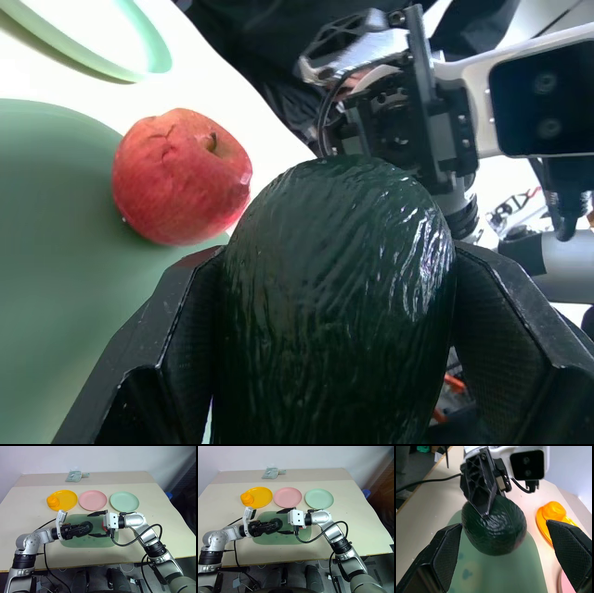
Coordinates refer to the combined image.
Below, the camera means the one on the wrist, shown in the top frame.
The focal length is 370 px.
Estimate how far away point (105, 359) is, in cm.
6.0
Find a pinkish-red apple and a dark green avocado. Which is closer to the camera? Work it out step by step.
Pinkish-red apple: pixel (181, 177), depth ≈ 18.0 cm
Dark green avocado: pixel (339, 296), depth ≈ 6.6 cm
Depths: 6.6 < 18.0
Closer to the camera: dark green avocado
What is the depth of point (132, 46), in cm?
35.0
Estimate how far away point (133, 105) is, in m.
0.299
